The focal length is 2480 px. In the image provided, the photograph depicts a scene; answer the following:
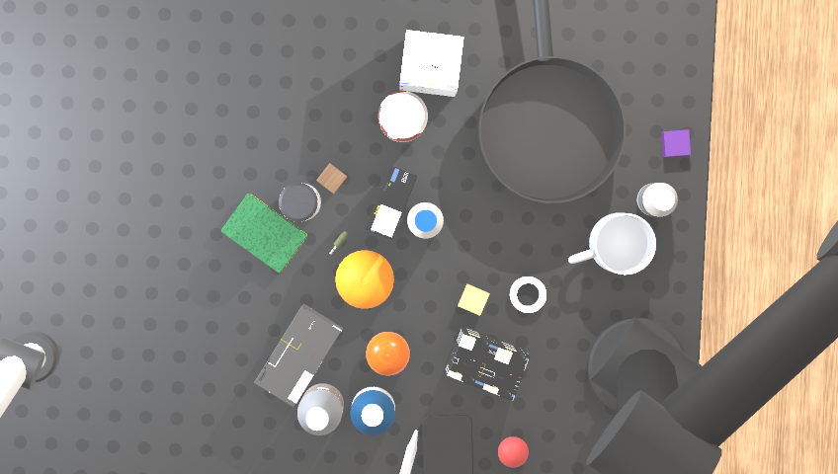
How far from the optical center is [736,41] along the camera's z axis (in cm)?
416.2

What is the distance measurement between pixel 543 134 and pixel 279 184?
37.6cm

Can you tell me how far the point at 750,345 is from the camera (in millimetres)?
2838

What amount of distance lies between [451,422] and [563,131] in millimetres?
436

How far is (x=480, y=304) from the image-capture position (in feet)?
11.283

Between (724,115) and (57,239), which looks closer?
(57,239)

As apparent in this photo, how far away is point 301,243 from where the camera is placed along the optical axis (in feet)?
11.295

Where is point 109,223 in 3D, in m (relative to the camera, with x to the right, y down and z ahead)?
(-0.434, -0.019, 3.467)

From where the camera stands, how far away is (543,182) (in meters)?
3.467

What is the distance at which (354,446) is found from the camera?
3.474m

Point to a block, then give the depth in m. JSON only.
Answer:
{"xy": [331, 178], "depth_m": 3.437}

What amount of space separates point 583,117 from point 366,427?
0.531m

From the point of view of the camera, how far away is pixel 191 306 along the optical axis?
3470 mm

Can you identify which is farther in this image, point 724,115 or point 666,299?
point 724,115

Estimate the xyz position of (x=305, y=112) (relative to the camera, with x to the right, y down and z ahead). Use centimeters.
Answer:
(-15.8, -17.5, 346.7)

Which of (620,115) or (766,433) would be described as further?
(766,433)

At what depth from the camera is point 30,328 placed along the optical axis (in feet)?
11.380

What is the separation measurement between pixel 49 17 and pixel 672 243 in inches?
36.49
